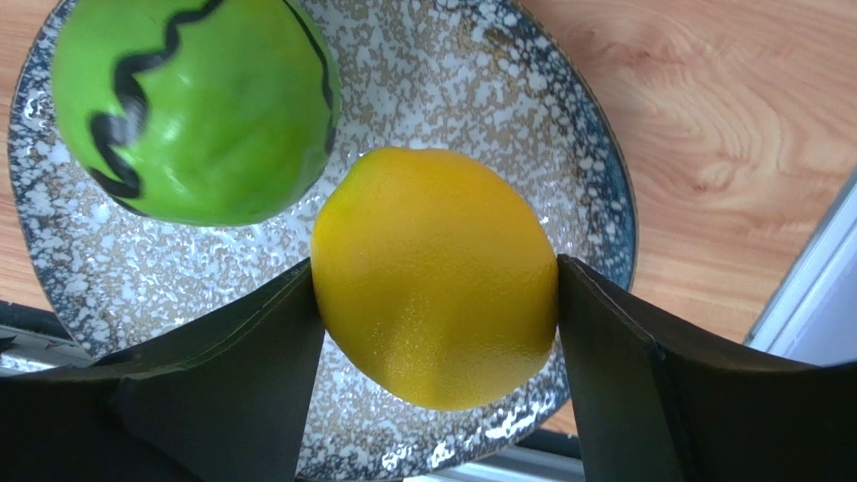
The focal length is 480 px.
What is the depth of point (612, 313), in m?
0.095
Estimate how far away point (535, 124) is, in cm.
19.0
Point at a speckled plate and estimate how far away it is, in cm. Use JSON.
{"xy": [495, 80], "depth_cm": 18.4}
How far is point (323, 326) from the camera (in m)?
0.144
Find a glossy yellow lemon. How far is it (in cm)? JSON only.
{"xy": [433, 271], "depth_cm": 11.6}
